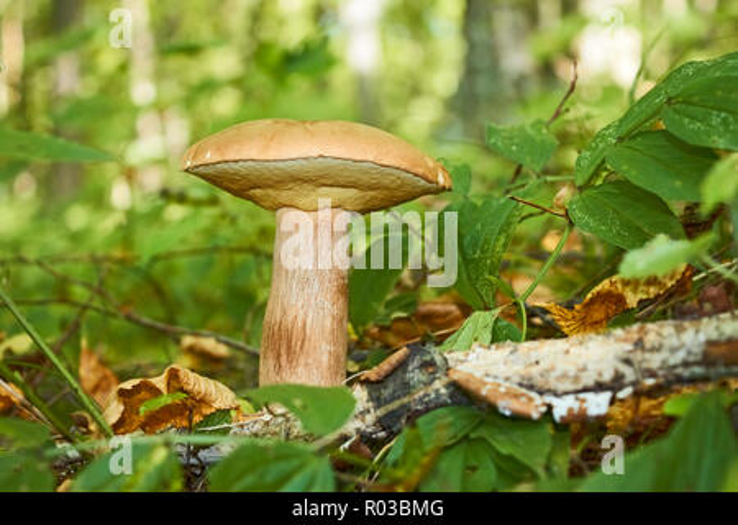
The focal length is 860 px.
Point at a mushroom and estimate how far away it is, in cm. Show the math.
Position in the image: (304, 189)
Opposite edges: (304, 383), (317, 123)
Size in the image = sqrt((317 - 304)^2 + (383 - 123)^2) = 260 px
Real size: about 11.5 cm
Depth = focal length * real size / size in the image = 860 * 11.5 / 260 = 38.0 cm
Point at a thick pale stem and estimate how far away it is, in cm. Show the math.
Position in the image: (307, 302)
Opposite edges: (300, 383), (312, 212)
Size in the image = sqrt((312 - 300)^2 + (383 - 212)^2) = 171 px
Real size: about 8.0 cm
Depth = focal length * real size / size in the image = 860 * 8.0 / 171 = 40.2 cm
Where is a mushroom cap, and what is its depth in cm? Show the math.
Position in the image: (314, 164)
Opposite edges: (182, 158), (448, 174)
Size in the image = sqrt((448 - 182)^2 + (174 - 158)^2) = 266 px
Real size: about 11.1 cm
Depth = focal length * real size / size in the image = 860 * 11.1 / 266 = 35.9 cm
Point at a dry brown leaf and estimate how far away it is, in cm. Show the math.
Position in the image: (614, 301)
Opposite edges: (556, 322), (691, 271)
Size in the image = sqrt((691 - 556)^2 + (322 - 271)^2) = 144 px
Real size: about 6.1 cm
Depth = focal length * real size / size in the image = 860 * 6.1 / 144 = 36.4 cm
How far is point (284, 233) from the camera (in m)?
0.410
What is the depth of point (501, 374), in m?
0.301
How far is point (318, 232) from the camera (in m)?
0.405
